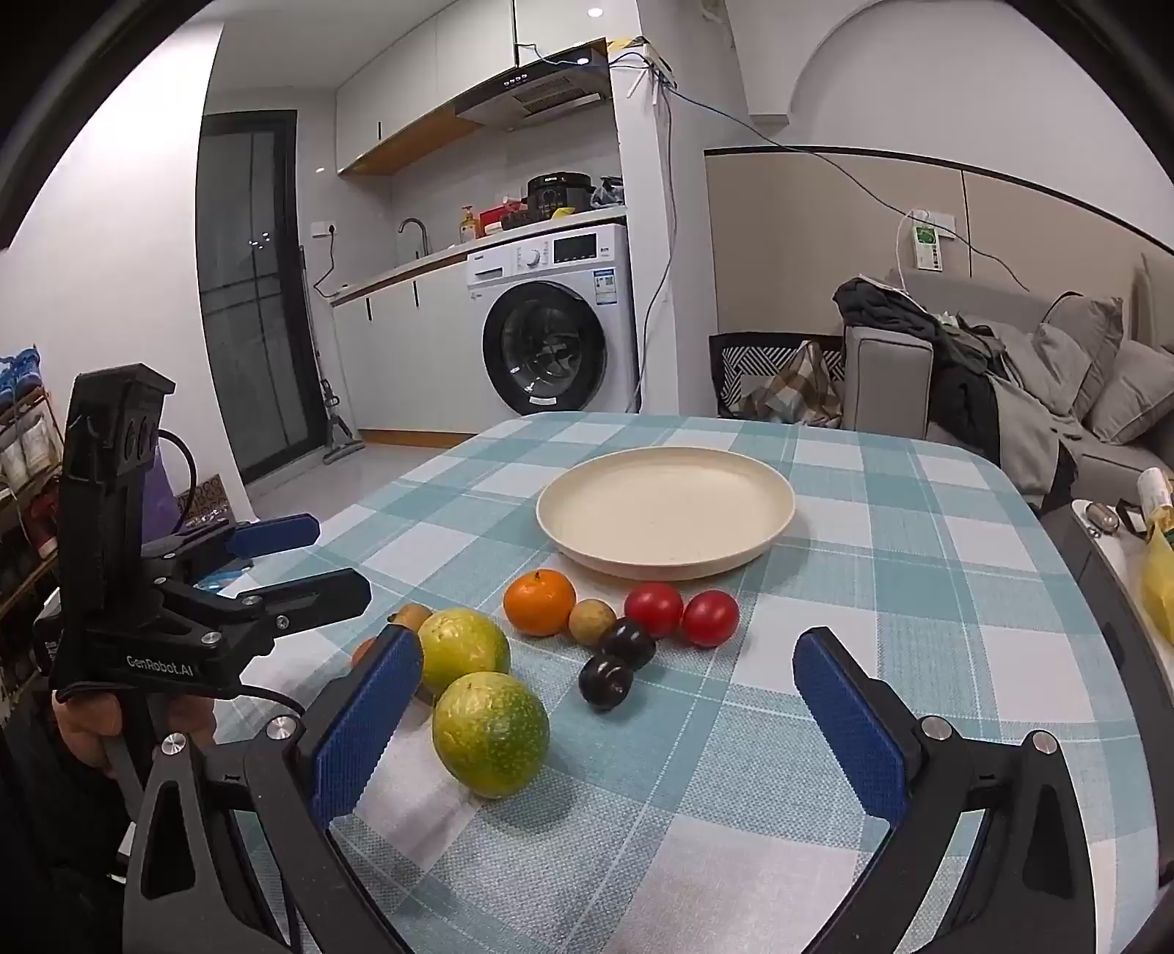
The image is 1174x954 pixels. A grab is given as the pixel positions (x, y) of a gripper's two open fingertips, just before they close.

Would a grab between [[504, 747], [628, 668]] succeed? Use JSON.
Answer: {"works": false, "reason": "finger_hits_object"}

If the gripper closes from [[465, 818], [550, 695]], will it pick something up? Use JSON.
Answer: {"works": true}

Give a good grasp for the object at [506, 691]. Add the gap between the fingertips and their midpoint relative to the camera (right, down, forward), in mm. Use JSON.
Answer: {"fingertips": [[425, 779], [573, 715]], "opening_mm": 69, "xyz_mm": [-44, 98, 161]}

